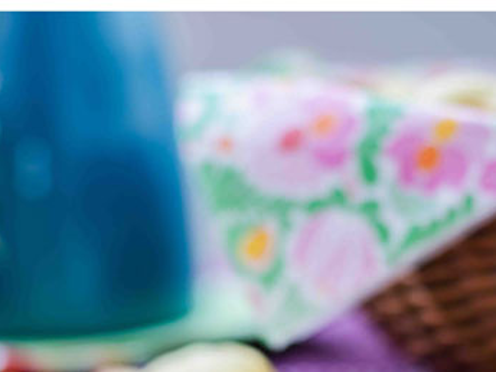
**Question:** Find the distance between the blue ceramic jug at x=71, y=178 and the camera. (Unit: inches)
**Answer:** 29.2

